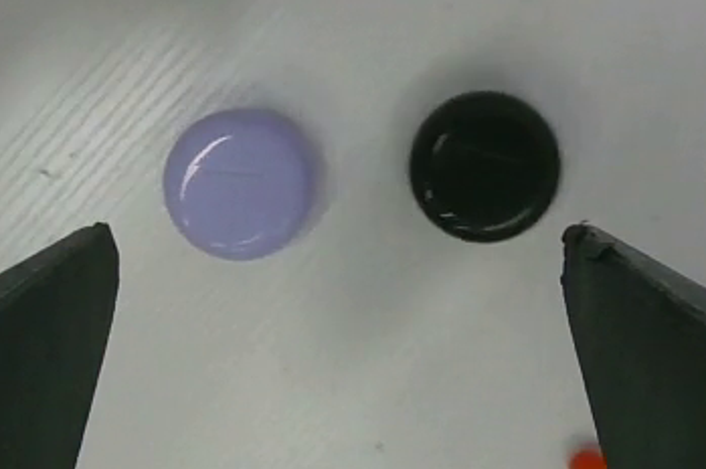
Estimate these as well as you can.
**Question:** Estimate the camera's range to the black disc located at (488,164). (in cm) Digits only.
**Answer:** 24.7

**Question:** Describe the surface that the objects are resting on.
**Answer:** A pale grey-white surface

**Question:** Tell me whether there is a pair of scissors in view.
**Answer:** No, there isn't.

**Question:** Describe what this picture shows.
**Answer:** A glossy light purple disc and a glossy black disc lie on a pale surface between two dark gripper fingers, with part of a small orange-red object at the bottom edge.

